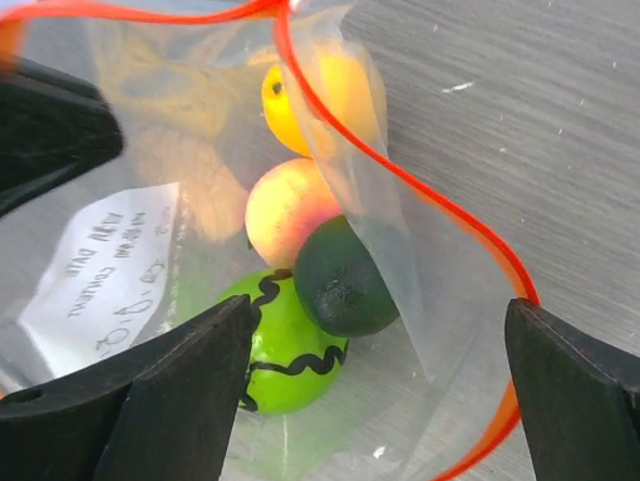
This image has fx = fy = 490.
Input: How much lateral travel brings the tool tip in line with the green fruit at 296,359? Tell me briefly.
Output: For the green fruit at 296,359: 4 cm left.
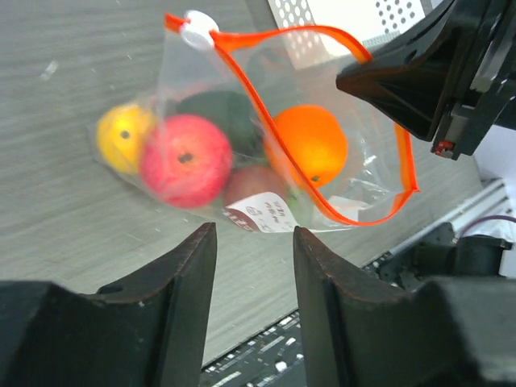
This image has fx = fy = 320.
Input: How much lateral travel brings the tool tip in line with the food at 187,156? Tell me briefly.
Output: For the food at 187,156: 5 cm left.
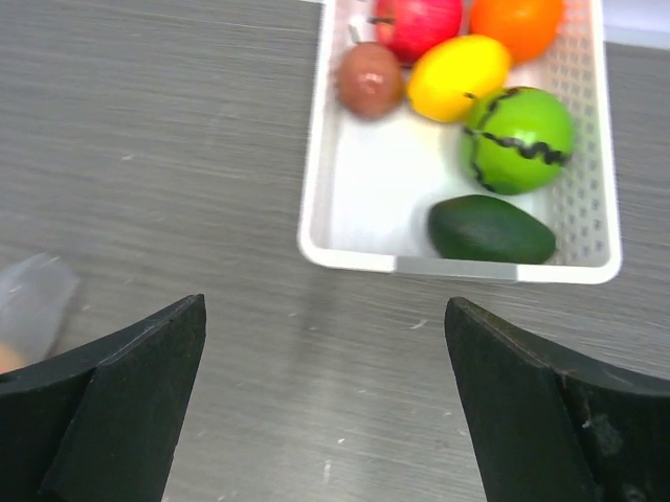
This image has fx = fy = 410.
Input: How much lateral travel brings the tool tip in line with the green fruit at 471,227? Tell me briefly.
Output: For the green fruit at 471,227: 11 cm right.
